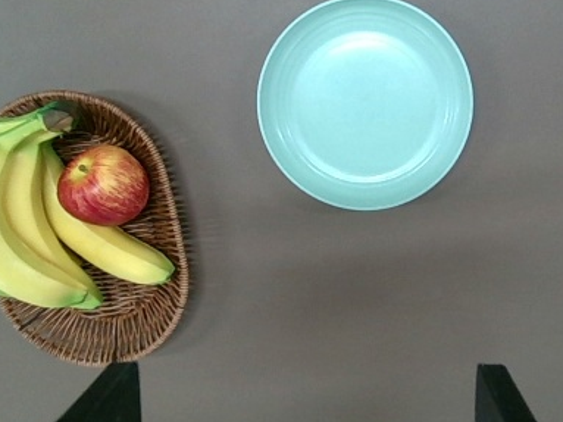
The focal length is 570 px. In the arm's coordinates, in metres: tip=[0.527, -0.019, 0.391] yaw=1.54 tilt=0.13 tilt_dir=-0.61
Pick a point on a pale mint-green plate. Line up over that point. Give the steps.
Pale mint-green plate: at (365, 84)
Going straight down, the gripper lands at: (363, 146)
Error right in the image: about 0.002 m
Error up in the image: about 0.058 m
Image right, in the arm's axes = (cos(yaw), sin(yaw)) = (cos(1.54), sin(1.54)) = (0.031, 1.000)
Image up, in the arm's axes = (-sin(yaw), cos(yaw)) = (-1.000, 0.031)
Move = error right * image right + error up * image up = 0.002 * (0.031, 1.000) + 0.058 * (-1.000, 0.031) = (-0.058, 0.004) m
Target = tip + move = (0.527, -0.019) + (-0.058, 0.004) = (0.469, -0.015) m
Distance to move = sqrt((-0.058)^2 + 0.004^2) = 0.058 m
Lined up to begin with (within 0.02 m)? 0.058 >= 0.02, so no
